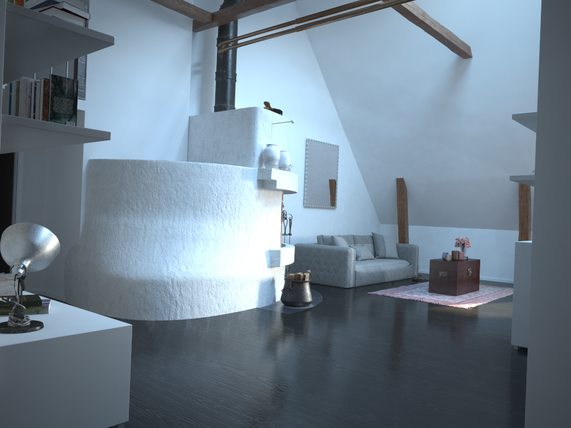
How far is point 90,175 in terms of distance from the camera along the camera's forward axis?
5391 mm

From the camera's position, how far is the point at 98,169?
17.5 feet

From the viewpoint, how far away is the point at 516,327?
165 inches

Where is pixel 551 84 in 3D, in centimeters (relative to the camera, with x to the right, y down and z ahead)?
(120, -58, 222)

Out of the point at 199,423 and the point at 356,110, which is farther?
the point at 356,110

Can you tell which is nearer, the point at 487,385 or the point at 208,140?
the point at 487,385

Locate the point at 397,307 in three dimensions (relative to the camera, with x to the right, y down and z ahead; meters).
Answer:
(1.35, 1.13, 5.97)

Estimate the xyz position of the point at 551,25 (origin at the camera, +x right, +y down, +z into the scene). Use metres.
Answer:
(1.21, -0.85, 2.24)

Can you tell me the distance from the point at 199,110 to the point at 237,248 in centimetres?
237

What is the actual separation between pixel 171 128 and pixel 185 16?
147 cm

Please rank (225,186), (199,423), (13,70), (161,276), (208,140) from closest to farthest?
1. (199,423)
2. (13,70)
3. (161,276)
4. (225,186)
5. (208,140)

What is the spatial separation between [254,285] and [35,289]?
2.65m

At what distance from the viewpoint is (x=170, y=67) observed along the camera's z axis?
6203mm

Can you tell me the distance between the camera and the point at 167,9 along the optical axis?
614cm

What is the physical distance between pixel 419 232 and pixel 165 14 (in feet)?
21.1

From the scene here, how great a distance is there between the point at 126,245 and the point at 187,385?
2.36 m

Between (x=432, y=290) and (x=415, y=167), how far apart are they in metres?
2.72

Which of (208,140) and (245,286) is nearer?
(245,286)

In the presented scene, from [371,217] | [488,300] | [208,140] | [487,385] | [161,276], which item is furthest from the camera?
[371,217]

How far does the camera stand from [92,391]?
2.26 meters

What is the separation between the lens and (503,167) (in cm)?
819

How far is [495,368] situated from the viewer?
3.65m

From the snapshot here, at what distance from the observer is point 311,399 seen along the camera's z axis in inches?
114
